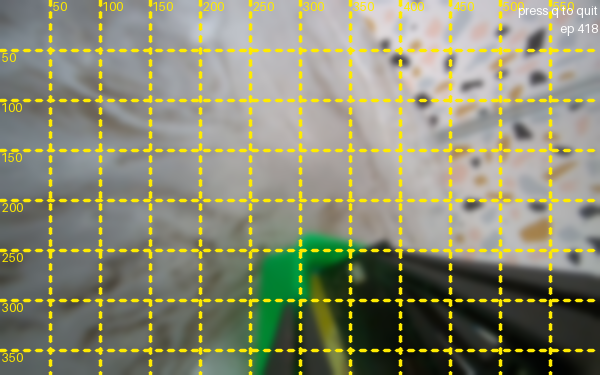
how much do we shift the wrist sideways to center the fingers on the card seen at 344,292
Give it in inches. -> 1.2 in right to line up with the card seen at 344,292.
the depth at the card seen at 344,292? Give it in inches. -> Maybe 5.2 in.
